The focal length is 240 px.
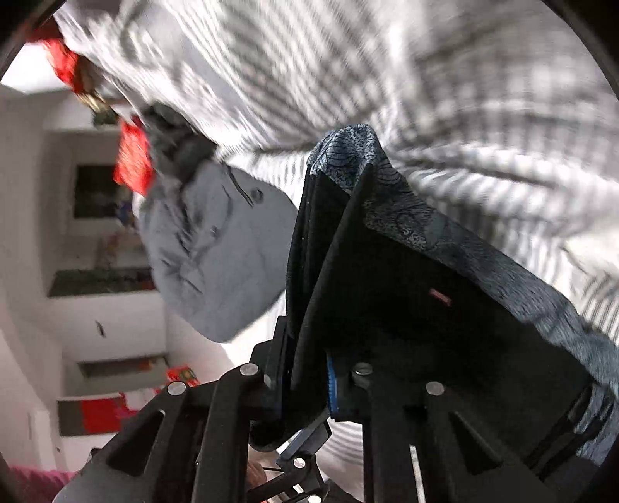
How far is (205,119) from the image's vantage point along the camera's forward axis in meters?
0.321

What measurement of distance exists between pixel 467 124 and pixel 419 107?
29mm

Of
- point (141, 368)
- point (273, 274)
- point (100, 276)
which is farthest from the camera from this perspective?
point (141, 368)

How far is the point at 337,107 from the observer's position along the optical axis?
5.82 inches

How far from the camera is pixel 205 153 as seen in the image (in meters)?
0.530

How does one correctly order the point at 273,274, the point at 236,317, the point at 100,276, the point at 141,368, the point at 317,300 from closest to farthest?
1. the point at 317,300
2. the point at 273,274
3. the point at 236,317
4. the point at 100,276
5. the point at 141,368

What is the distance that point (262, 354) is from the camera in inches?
3.65

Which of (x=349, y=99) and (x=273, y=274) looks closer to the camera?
(x=349, y=99)

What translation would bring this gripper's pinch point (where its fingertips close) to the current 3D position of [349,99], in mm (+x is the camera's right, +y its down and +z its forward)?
(28, -147, 2)

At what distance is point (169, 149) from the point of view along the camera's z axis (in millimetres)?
466

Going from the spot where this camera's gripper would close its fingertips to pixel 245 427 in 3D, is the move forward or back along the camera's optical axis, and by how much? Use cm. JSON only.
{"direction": "back", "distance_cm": 7.2}

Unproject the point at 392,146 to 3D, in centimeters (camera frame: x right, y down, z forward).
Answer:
(6.9, -9.4, 16.5)

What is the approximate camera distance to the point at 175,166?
49.3 cm

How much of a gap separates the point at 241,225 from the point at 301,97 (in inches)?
11.00

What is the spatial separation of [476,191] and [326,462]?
15.29 inches

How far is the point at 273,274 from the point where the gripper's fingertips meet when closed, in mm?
206

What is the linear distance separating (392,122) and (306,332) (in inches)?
5.48

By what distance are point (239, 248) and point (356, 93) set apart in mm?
333

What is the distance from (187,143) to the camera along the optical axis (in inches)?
19.36

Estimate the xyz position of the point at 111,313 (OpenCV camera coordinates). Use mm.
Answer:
(-3132, 813, 2833)

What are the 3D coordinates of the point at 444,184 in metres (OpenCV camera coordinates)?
(0.113, -0.063, 0.162)

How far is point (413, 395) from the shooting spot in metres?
0.068

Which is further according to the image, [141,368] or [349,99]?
[141,368]

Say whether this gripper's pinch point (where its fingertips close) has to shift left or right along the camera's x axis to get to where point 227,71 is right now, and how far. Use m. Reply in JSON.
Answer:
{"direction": "left", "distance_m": 0.071}

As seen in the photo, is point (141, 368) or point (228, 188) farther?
point (141, 368)

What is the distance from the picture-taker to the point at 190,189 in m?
0.532

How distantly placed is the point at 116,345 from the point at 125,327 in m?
0.520
